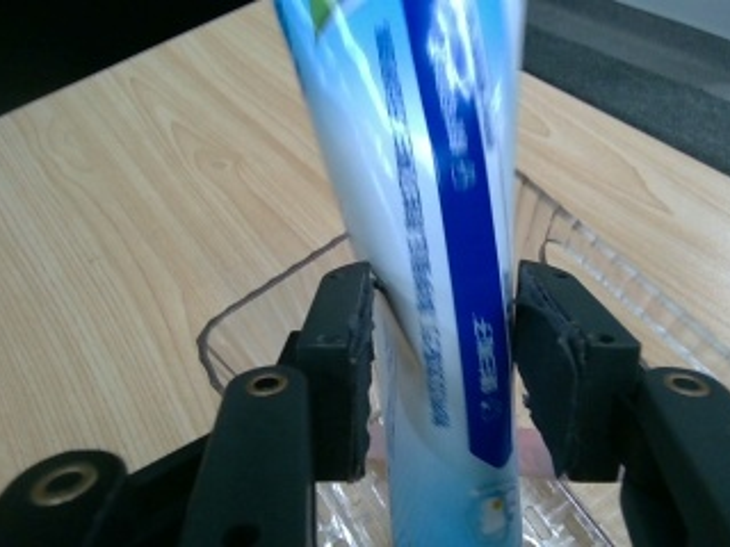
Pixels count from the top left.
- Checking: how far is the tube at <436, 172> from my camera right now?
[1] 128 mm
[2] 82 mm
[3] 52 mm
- 2
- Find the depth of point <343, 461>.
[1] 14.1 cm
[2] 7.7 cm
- 2
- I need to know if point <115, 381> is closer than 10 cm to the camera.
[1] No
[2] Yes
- 1
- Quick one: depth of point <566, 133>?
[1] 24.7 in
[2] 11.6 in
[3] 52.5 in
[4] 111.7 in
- 2
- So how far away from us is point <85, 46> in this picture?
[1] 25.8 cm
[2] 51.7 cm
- 2
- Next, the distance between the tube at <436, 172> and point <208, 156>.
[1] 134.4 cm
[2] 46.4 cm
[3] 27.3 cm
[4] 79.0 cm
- 3
